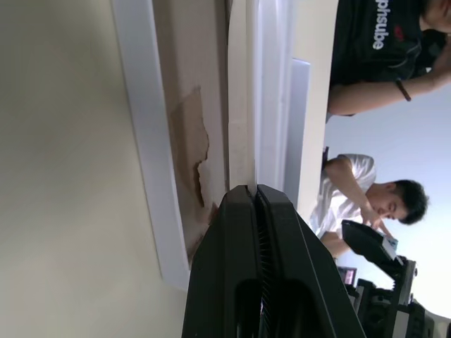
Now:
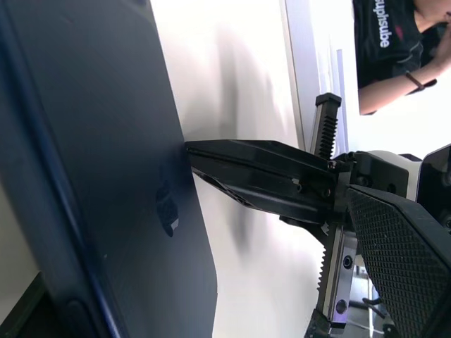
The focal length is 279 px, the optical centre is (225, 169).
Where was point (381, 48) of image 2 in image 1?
[373, 49]
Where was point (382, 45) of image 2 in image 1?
[374, 46]
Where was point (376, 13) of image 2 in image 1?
[378, 4]
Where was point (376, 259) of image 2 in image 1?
on the gripper
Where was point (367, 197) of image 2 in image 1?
on the gripper
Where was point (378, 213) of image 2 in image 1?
on the gripper
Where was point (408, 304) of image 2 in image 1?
on the gripper
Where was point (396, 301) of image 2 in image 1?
on the gripper
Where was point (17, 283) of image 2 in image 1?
out of view
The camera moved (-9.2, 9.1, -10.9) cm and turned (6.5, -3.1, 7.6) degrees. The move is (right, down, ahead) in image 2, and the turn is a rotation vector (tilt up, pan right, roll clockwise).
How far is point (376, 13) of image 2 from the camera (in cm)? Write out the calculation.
Same point in image 1: (378, 4)
Lens distortion: small
Corrected for the turn = (378, 4) rotated by (-6.5, 3.1, -7.6) degrees = (367, 22)
Disparity in x = 367 - 376 = -9 px, too small to triangulate
Depth by eye: about 84.8 cm
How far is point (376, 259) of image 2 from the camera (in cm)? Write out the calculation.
Same point in image 1: it moves with the camera, so can't triangulate
Depth by eye: about 8.0 cm
